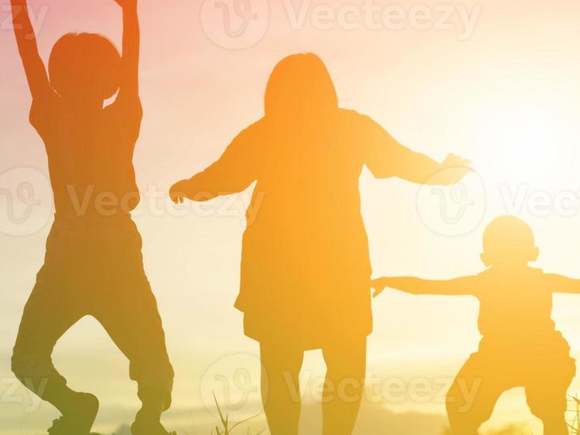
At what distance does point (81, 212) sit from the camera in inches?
310

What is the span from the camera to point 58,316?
782 cm

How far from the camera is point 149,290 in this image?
801cm

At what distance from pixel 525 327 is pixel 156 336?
272 centimetres

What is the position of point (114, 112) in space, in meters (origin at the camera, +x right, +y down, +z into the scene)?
(-1.19, -0.71, 8.04)

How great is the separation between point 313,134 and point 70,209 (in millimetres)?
1724

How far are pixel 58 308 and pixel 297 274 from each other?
5.27 ft

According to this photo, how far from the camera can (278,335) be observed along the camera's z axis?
8041 millimetres

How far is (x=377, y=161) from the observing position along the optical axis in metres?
8.38

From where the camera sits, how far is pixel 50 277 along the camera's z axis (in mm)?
7822

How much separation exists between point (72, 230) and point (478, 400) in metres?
3.23

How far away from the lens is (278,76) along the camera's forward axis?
8282mm

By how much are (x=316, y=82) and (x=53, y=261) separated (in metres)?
2.17

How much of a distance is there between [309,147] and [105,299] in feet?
5.67

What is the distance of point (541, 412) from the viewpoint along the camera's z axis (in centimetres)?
879

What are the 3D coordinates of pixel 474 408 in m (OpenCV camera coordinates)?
(1.36, 1.41, 8.77)

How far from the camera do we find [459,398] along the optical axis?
8770mm

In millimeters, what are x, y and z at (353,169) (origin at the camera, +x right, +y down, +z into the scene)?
(447, -339, 8315)
